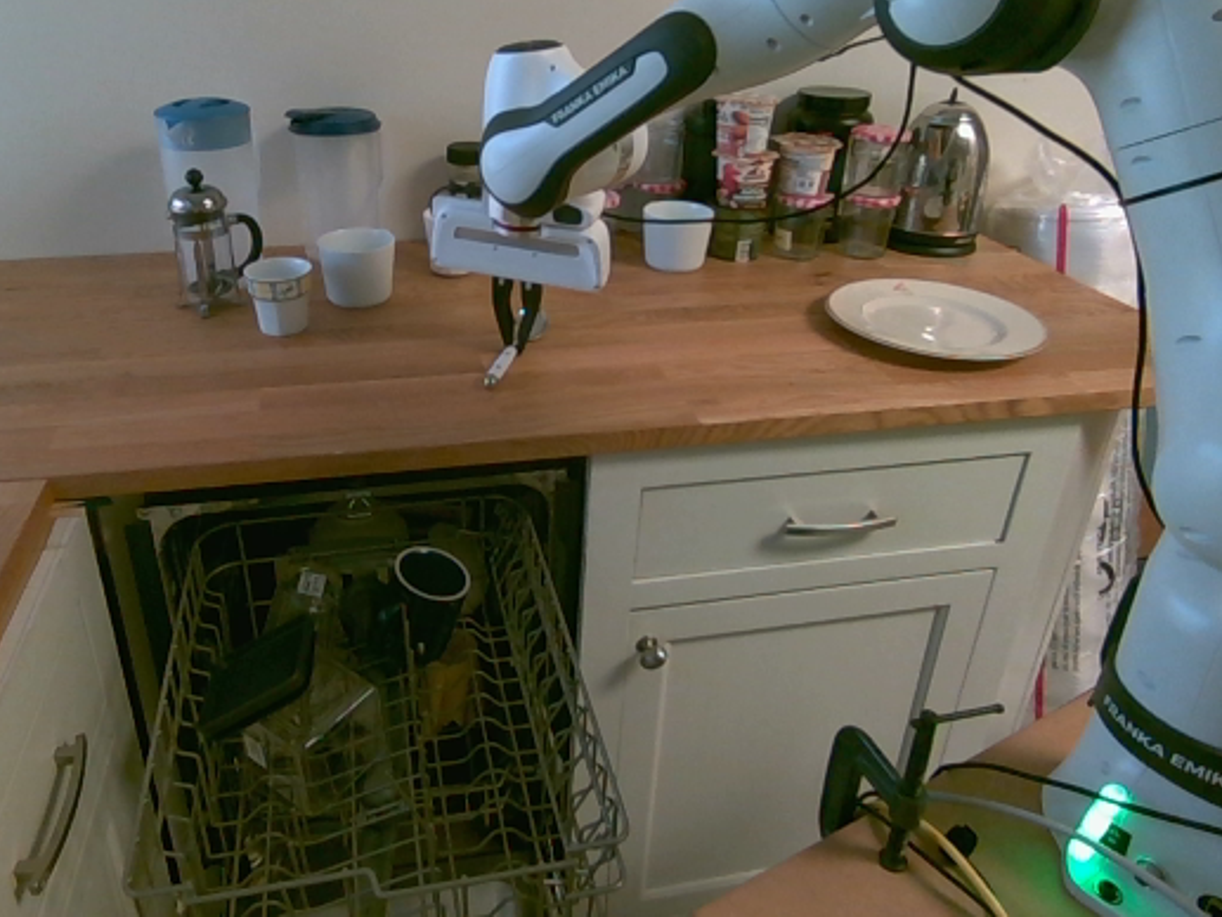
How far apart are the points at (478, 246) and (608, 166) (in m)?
0.21
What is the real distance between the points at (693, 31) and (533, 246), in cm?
35.5
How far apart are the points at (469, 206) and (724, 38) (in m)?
0.39
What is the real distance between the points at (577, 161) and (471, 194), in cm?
24.8
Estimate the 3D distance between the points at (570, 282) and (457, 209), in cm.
14.8
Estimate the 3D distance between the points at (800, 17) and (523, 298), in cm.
46.6
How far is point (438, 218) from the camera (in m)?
1.05
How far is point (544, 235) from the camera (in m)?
1.01
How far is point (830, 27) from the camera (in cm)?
68.0
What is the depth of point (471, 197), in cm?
103.8
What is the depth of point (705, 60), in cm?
71.7
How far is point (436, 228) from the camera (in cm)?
105.7
